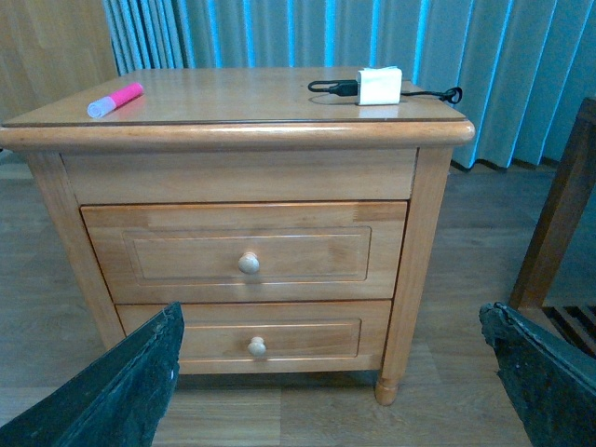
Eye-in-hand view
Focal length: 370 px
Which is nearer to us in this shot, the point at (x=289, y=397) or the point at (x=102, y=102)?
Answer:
the point at (x=102, y=102)
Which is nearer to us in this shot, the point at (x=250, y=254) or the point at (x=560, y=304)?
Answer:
the point at (x=250, y=254)
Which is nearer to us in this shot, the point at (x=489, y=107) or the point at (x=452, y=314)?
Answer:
the point at (x=452, y=314)
